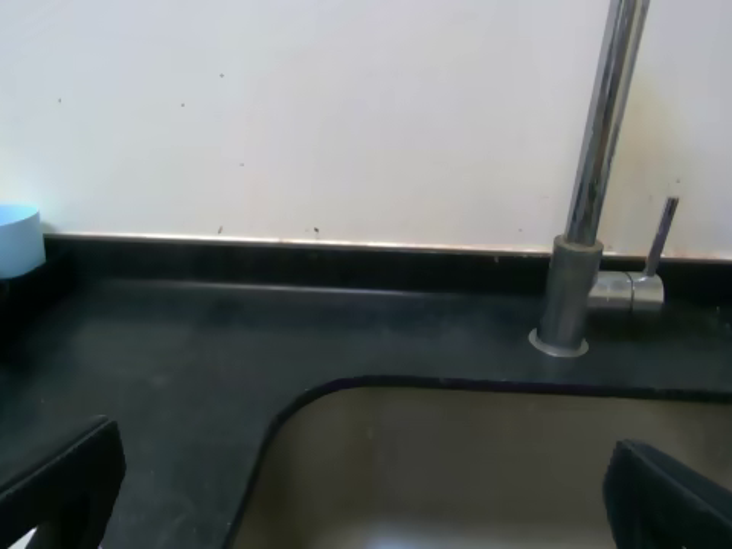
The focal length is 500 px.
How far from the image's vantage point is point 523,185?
0.477m

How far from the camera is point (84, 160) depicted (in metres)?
0.497

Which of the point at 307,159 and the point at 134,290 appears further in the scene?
the point at 134,290

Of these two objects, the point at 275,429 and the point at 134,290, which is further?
the point at 134,290

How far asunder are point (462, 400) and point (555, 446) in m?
0.073

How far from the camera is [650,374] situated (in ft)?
1.293

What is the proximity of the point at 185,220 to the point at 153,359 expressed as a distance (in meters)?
0.164

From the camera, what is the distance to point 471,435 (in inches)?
14.43

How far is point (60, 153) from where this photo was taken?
49.5 cm

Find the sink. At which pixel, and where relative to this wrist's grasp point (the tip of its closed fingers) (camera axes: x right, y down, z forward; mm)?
(488, 456), offset (88, 95, 258)

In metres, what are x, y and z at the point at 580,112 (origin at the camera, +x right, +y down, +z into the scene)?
(0.191, -0.145, 0.447)

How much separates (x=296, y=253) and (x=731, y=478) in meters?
0.404

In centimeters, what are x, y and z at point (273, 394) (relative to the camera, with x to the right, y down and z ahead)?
(-6.9, 8.9, 37.0)

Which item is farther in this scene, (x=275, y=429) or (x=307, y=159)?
(x=307, y=159)

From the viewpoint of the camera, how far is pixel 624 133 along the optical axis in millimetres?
462

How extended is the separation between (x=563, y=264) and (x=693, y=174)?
0.625 feet

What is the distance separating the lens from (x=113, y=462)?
0.095 meters

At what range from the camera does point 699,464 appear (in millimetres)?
367
